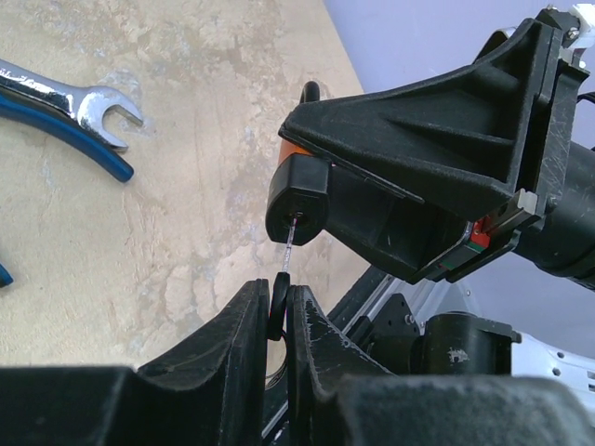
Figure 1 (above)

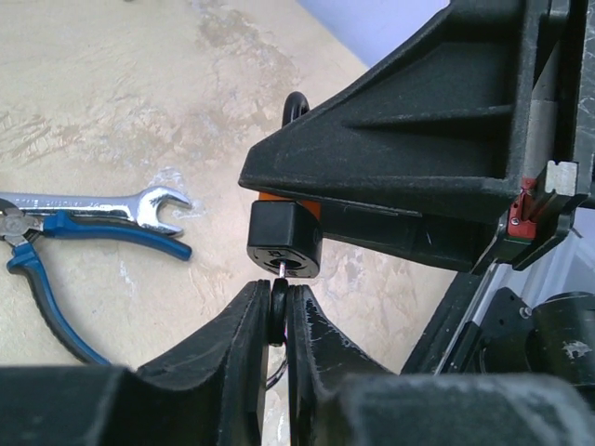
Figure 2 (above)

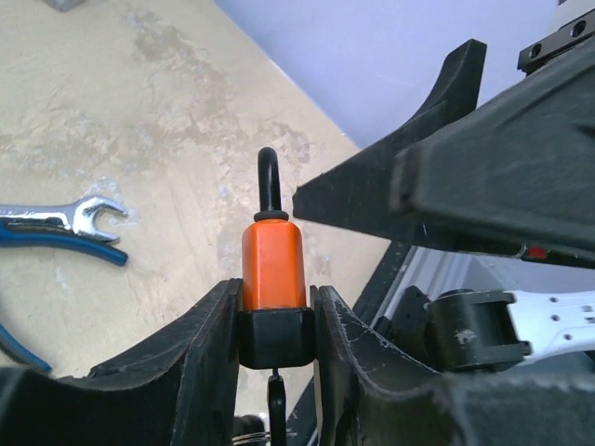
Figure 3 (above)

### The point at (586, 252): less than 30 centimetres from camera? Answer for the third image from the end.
yes

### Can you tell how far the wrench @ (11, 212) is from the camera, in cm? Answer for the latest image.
32.8 centimetres

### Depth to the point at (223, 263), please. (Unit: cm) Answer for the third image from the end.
35.0 centimetres

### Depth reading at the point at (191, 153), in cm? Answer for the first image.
35.0 centimetres

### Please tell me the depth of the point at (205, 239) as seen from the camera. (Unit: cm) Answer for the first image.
34.2 centimetres

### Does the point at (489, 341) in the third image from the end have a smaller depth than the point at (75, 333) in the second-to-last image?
no

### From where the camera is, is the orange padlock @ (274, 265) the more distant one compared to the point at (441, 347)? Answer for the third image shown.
no

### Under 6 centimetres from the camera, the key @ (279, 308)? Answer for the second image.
no

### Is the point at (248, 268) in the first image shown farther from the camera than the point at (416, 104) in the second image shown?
yes

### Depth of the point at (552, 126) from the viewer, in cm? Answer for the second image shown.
11.1 centimetres

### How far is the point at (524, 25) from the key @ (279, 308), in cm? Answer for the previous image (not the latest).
10.9 centimetres

